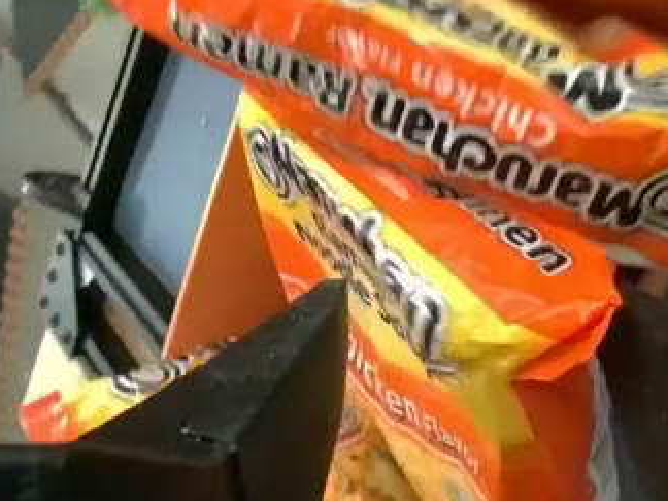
* **jaws-to-packet at <415, 69> translation:** 1 cm to the left, 4 cm up, 2 cm forward
